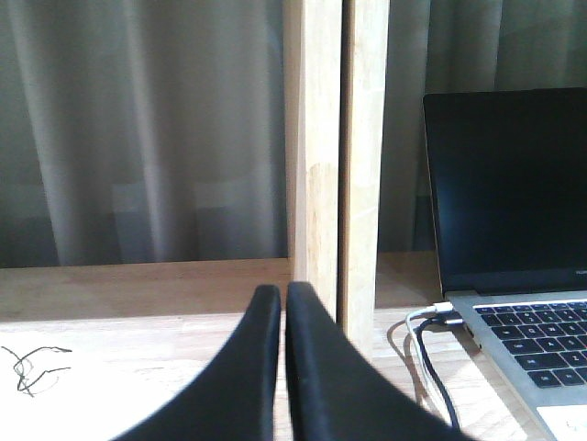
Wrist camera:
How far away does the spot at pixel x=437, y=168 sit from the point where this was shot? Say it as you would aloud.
Forty-nine centimetres
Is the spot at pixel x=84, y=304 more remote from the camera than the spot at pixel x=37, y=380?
Yes
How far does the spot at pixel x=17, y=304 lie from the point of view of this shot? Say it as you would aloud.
Fifty-one centimetres
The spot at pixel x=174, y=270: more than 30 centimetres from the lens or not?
Yes
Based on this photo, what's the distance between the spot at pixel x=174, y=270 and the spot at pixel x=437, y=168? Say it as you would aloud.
Thirty-four centimetres
